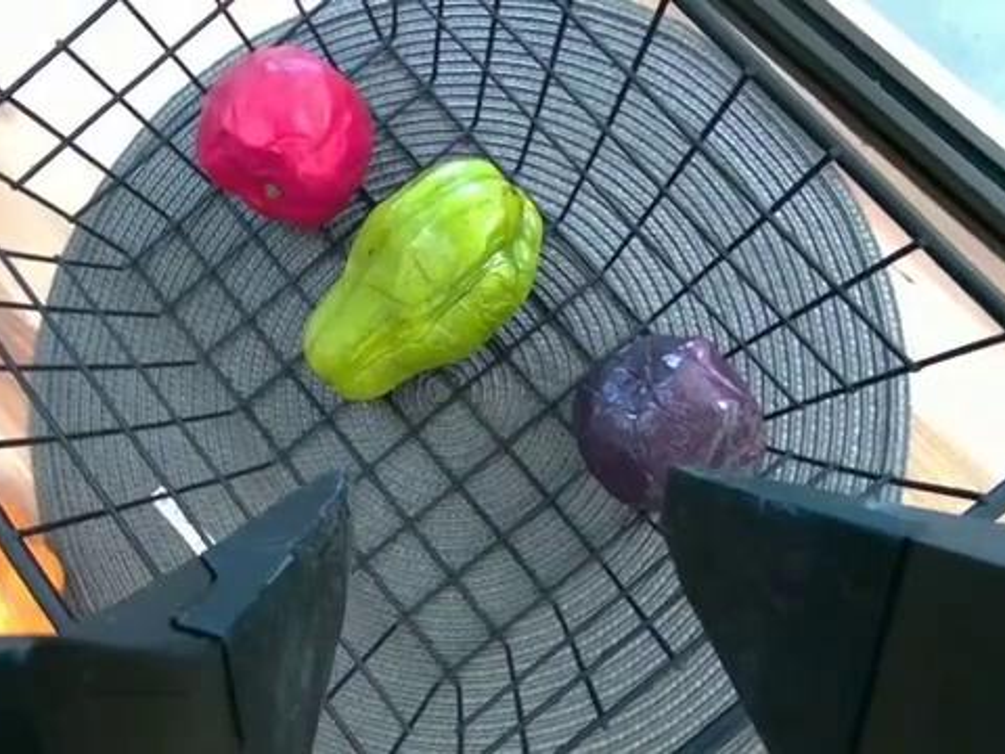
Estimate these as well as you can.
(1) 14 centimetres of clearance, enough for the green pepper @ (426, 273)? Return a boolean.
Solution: True
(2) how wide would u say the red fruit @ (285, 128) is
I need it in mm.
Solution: ~65 millimetres
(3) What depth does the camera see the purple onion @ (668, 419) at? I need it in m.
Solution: ~0.227 metres
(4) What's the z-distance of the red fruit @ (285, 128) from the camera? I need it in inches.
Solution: ~9.8 inches
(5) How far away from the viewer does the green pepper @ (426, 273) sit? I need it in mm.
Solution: ~235 millimetres
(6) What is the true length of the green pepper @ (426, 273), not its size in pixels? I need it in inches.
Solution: ~4.0 inches
